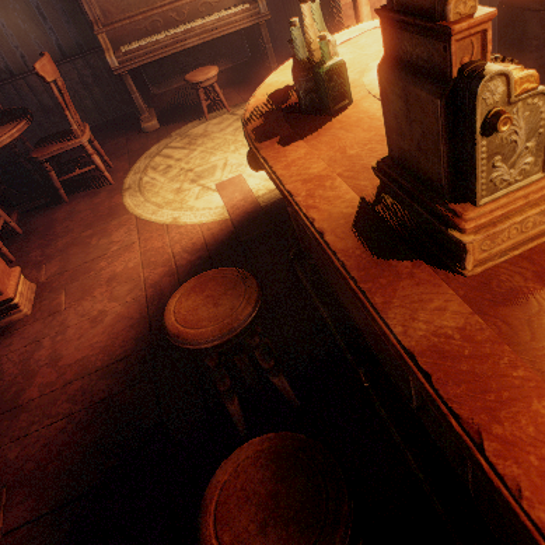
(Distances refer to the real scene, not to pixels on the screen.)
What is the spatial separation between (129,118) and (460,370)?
20.0ft

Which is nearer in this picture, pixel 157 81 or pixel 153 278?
pixel 153 278

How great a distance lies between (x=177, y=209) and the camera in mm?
3859

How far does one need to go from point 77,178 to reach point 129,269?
2165mm

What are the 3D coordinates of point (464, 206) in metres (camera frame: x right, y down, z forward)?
(0.49, -0.17, 1.09)

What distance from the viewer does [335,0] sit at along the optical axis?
14.3 ft

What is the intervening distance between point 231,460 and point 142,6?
18.0 ft

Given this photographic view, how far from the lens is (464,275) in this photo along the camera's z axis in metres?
1.12

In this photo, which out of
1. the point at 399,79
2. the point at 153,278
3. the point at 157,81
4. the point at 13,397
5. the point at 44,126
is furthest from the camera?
the point at 44,126

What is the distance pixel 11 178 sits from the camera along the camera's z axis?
221 inches

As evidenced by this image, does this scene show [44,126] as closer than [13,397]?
No

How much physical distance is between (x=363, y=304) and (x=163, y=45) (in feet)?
16.3

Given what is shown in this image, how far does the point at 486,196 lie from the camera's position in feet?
3.51

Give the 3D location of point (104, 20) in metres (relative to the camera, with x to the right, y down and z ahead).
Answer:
(-1.89, -2.88, 5.19)

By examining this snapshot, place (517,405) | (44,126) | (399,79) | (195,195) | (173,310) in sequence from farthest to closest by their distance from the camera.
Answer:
(44,126) → (195,195) → (173,310) → (399,79) → (517,405)

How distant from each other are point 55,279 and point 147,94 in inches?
125

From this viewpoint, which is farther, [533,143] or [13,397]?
[13,397]

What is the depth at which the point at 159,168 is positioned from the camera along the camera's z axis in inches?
181

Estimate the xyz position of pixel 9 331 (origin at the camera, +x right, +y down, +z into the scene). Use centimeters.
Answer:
(-181, 40, 330)

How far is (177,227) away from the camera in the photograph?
12.1 feet

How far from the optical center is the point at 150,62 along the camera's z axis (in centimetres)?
515

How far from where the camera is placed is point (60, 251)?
3937mm

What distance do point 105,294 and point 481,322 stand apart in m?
2.81
